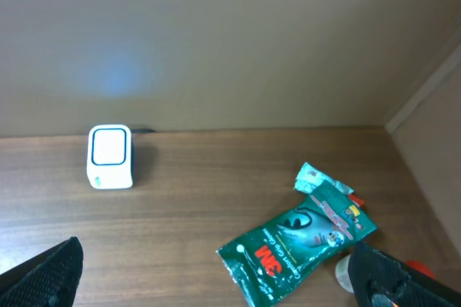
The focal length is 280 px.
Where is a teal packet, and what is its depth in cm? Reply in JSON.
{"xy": [276, 254], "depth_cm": 53.8}
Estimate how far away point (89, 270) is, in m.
0.519
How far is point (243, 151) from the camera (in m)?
0.709
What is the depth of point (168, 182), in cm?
64.1
